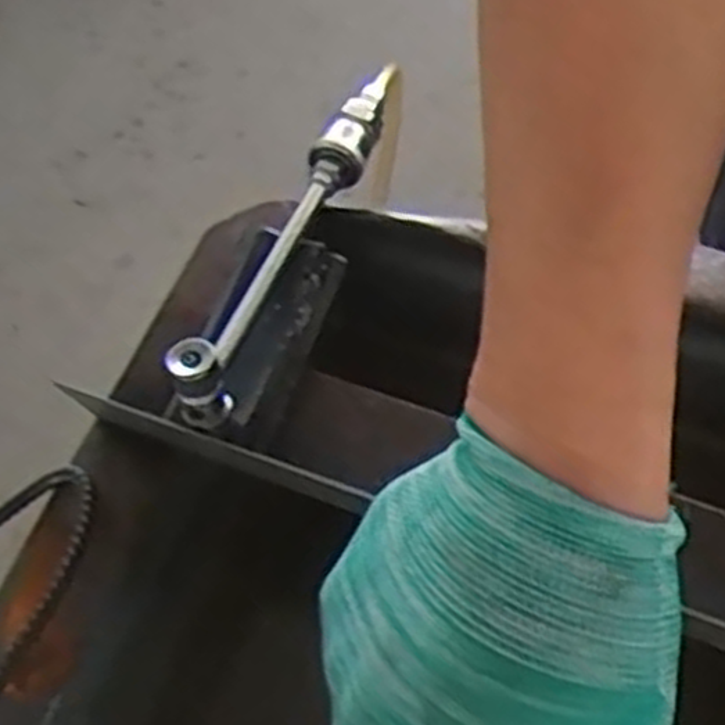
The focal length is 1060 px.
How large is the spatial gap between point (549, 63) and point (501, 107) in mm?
24

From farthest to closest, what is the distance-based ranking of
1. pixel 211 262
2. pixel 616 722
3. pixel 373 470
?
pixel 211 262 > pixel 373 470 > pixel 616 722

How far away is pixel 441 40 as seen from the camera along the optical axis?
52.78 inches

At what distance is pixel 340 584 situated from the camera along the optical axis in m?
0.32

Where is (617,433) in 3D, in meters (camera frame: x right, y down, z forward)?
(0.068, 0.019, 0.281)

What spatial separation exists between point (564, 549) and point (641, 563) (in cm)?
2.1

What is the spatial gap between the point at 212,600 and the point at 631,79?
30.9 centimetres

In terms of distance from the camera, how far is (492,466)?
297 millimetres

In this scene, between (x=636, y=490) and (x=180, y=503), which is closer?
(x=636, y=490)

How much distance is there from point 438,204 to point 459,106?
0.13 meters

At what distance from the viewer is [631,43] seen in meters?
0.28

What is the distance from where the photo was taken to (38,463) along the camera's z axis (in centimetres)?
136.5

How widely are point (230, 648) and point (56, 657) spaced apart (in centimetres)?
17.3

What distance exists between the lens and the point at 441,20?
4.444 feet

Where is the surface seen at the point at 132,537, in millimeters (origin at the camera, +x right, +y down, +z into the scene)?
(-82, 62, 384)

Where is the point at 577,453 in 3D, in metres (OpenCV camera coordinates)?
(0.057, 0.024, 0.281)

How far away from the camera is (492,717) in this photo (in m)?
0.27

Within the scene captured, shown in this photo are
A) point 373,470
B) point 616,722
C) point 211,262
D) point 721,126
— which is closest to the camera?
point 616,722

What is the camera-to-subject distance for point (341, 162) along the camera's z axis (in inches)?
16.75

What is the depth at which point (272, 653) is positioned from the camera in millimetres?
546

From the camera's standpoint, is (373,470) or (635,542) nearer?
(635,542)

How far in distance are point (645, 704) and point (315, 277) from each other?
0.657 feet
